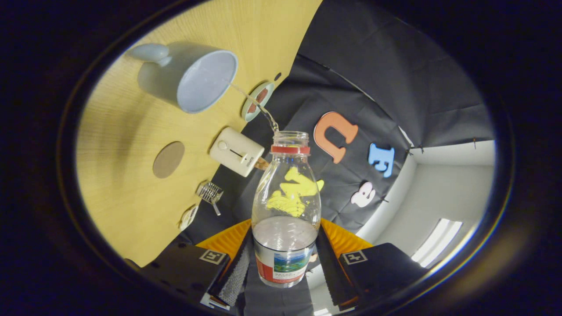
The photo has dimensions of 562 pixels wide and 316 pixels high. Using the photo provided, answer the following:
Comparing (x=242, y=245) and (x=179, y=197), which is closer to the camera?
(x=242, y=245)

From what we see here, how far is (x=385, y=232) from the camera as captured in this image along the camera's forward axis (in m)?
1.413

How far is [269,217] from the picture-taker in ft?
0.330

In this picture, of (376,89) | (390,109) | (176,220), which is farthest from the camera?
(390,109)

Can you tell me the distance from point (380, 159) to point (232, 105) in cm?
119.4

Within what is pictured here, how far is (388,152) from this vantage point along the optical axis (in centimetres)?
106.2

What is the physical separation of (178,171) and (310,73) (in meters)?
0.986

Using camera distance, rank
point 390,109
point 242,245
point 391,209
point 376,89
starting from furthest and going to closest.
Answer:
point 391,209 → point 390,109 → point 376,89 → point 242,245

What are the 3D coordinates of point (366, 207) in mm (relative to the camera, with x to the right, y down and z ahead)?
(741, 465, 1109)

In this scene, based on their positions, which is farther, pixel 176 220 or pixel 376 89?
pixel 376 89

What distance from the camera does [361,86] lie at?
79.3 cm

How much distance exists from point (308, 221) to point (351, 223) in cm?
129.9

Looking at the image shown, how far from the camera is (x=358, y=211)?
109.4 cm

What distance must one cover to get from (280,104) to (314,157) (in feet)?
1.402

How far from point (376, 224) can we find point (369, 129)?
4.265 ft

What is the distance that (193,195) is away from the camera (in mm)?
526

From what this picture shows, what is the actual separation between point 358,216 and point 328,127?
937 mm

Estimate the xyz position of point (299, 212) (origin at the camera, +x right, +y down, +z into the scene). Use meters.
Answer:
(0.011, 0.042, 0.099)

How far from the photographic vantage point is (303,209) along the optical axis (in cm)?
10.0

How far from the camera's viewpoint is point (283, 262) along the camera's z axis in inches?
3.71

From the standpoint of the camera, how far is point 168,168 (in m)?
0.247

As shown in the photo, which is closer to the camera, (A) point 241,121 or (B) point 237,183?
(A) point 241,121

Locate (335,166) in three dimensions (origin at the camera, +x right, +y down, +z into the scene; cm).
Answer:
(34.4, 2.4, 94.9)
